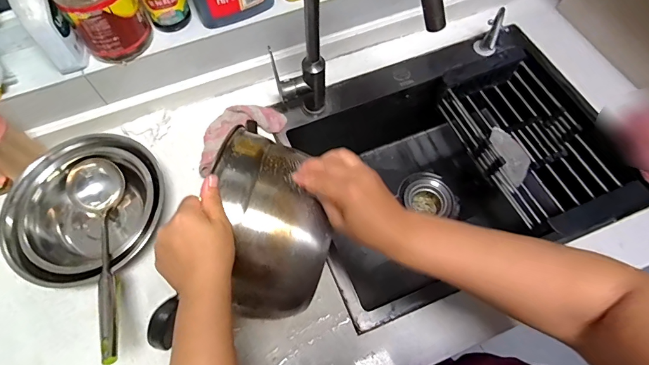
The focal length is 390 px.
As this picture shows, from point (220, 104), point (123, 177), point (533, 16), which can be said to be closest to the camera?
point (123, 177)

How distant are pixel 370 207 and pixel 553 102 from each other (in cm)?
59.5

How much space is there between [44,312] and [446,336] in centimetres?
60.8

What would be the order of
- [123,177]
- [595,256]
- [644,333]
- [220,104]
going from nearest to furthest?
[644,333]
[595,256]
[123,177]
[220,104]

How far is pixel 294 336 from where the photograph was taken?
57.7cm

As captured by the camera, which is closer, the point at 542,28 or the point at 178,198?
the point at 178,198

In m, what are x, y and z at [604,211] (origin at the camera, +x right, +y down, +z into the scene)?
(0.483, 0.048, 0.710)

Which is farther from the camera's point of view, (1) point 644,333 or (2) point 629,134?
(2) point 629,134

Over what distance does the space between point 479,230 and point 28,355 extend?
63.5 cm

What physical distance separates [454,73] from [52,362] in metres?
0.860

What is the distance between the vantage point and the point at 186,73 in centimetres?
72.8

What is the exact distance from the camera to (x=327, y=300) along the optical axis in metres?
0.597

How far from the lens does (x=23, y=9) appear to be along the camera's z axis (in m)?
0.499

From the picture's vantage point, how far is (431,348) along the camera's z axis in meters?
0.591

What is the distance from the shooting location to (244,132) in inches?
19.83

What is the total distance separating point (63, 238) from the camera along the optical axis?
1.981 ft

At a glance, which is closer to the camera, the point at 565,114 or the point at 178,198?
the point at 178,198

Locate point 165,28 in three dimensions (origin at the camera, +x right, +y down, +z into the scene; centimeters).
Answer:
(-28.2, -27.3, 64.6)

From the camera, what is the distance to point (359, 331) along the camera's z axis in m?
0.590

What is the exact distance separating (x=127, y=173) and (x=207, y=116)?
7.40 inches

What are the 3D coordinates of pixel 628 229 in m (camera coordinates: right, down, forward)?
(0.481, 0.073, 0.657)

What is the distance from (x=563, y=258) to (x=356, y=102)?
0.470 metres

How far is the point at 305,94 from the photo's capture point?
0.689m
